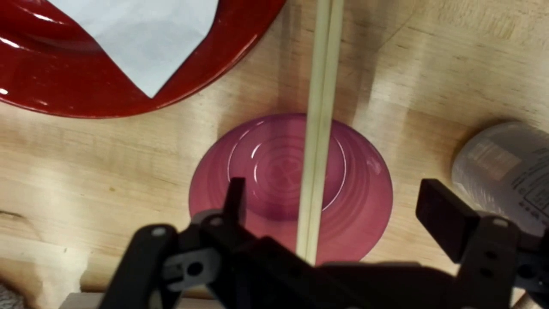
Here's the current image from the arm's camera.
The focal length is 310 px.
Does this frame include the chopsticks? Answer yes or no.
Yes
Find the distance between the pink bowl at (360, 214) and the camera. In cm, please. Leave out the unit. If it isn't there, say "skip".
20.9
